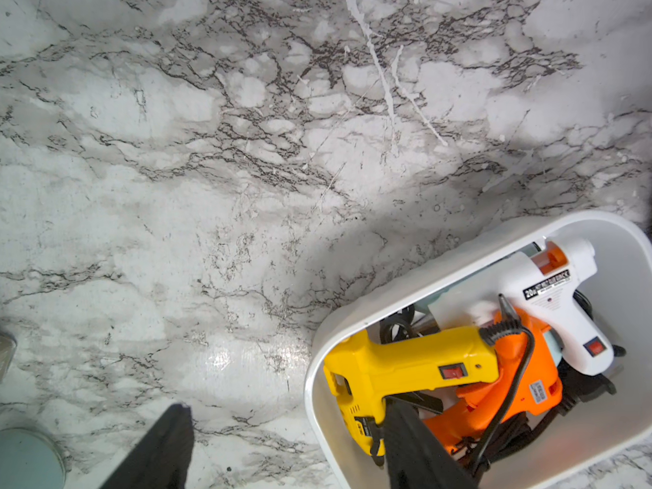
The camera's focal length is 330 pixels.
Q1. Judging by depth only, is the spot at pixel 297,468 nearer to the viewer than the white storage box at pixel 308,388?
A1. no

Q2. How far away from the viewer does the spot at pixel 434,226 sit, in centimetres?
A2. 28.1 centimetres

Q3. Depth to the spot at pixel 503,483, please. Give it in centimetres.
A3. 26.5 centimetres

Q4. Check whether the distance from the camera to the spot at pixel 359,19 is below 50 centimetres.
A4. yes

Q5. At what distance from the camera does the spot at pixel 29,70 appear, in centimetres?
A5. 21.6 centimetres

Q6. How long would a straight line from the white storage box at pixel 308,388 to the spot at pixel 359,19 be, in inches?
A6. 9.7 inches

